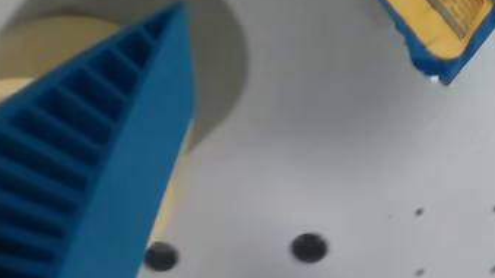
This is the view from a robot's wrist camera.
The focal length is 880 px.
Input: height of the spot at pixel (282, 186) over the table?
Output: 0 mm
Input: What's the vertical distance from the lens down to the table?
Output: 327 mm
